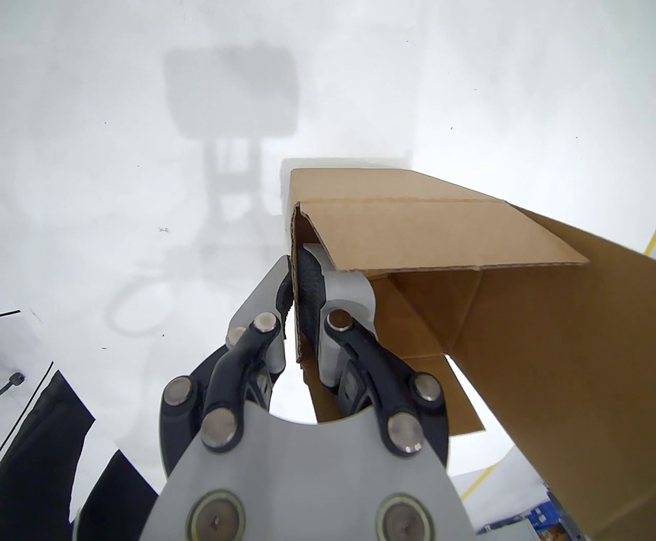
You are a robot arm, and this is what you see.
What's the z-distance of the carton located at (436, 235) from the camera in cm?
6.8

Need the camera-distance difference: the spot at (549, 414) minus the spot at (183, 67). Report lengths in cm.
-4.9

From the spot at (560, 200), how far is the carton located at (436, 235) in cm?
20.7

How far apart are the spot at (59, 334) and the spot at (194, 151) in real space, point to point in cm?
19.0

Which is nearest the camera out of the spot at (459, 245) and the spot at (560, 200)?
spot at (459, 245)

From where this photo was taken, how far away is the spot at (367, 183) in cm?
11.1

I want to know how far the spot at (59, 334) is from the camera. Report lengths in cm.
19.0

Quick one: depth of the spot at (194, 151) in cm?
14.3

